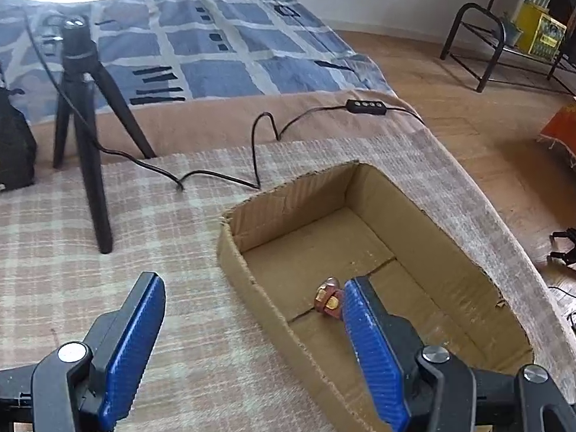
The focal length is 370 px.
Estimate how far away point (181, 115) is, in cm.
46.2
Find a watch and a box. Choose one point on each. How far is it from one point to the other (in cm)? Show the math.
Watch: pixel (328, 298), depth ~ 29.5 cm
Box: pixel (280, 206), depth ~ 32.5 cm
Difference across the image ~ 8.7 cm
Depth difference = 32.5 - 29.5 = 3.0 cm
Total distance = sqrt(difference across the image**2 + depth difference**2) = sqrt(8.7**2 + 3.0**2) = 9.2 cm
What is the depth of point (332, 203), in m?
0.370
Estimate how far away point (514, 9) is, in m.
1.500
